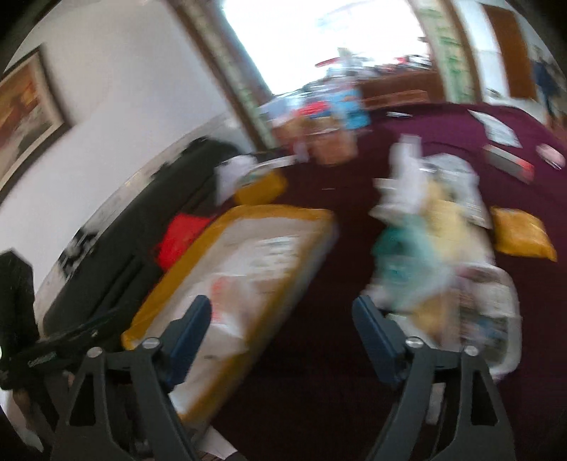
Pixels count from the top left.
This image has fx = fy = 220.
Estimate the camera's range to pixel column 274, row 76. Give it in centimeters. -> 132.6
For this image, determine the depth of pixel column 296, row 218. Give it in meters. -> 0.305
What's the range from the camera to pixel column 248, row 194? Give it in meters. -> 0.429
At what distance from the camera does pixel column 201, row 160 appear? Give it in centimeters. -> 133.2
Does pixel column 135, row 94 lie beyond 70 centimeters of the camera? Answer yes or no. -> Yes.
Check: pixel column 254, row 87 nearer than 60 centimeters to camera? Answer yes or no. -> No.
